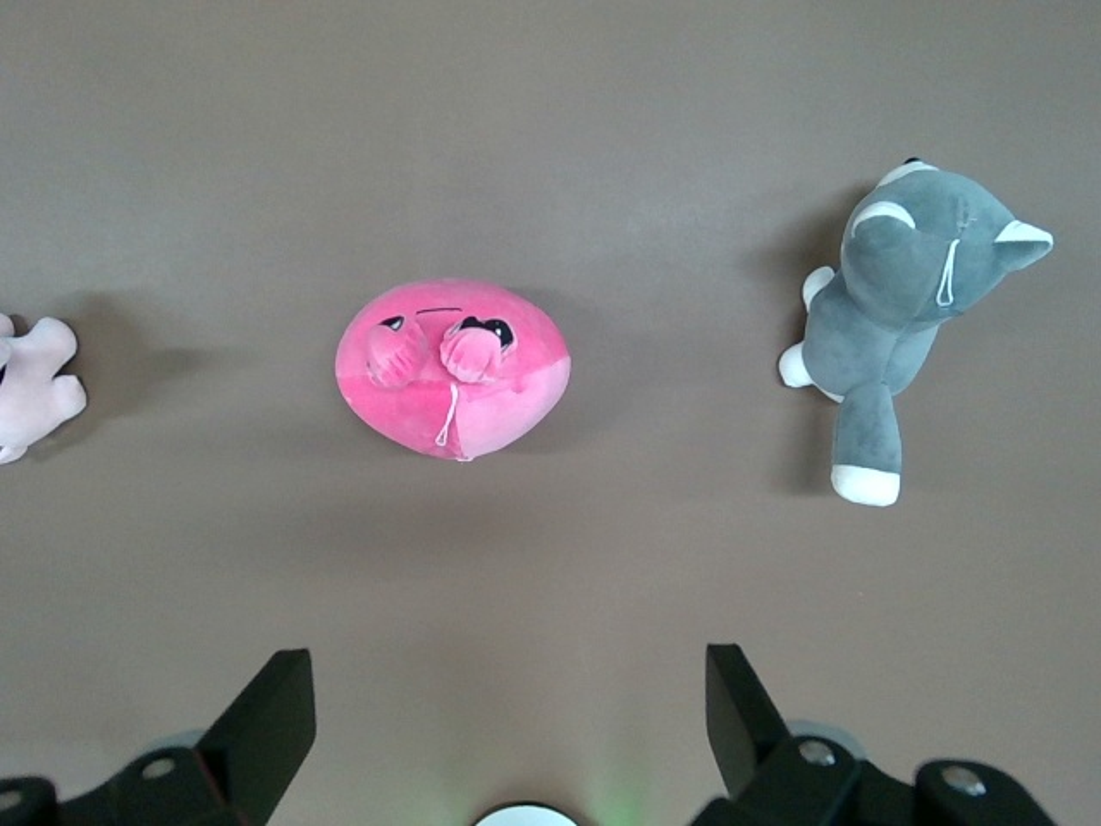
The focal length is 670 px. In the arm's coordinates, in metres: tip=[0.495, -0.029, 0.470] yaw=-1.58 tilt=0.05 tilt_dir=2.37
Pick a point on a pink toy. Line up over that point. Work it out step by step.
Pink toy: pixel (453, 365)
Spot straight below the gripper: (552, 413)
Error right in the picture ≈ -0.062 m
Error up in the picture ≈ 0.051 m
Picture right, in the arm's axes = (cos(yaw), sin(yaw)) = (cos(-1.58), sin(-1.58)) = (-0.009, -1.000)
Picture up, in the arm's axes = (-sin(yaw), cos(yaw)) = (1.000, -0.009)
Move = error right × picture right + error up × picture up = -0.062 × (-0.009, -1.000) + 0.051 × (1.000, -0.009) = (0.052, 0.062) m
Target = tip + move = (0.495, -0.029) + (0.052, 0.062) = (0.547, 0.033) m
Distance to move = √(0.052² + 0.062²) = 0.081 m
Lined up before moving (within 0.02 m)? 0.081 ≥ 0.02, so no
